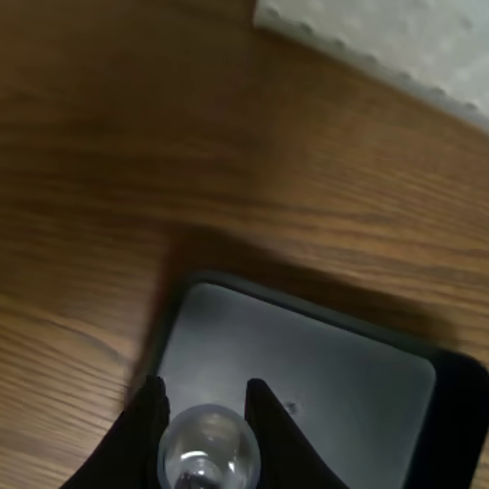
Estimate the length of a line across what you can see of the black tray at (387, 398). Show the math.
Actual size ≈ 18.5 cm
Opposite edges: (158, 336), (481, 446)
Apparent size = sqrt((481 - 158)^2 + (446 - 336)^2) = 341 px
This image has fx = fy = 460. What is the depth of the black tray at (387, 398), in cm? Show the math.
Depth = focal length * actual size / apparent size = 460 * 18.5 / 341 = 25.0 cm
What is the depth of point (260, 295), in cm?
27.5
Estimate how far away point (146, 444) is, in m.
0.072
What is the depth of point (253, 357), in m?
0.274
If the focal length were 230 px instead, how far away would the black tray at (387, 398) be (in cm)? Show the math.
Depth = focal length * actual size / apparent size = 230 * 18.5 / 341 = 12.5 cm
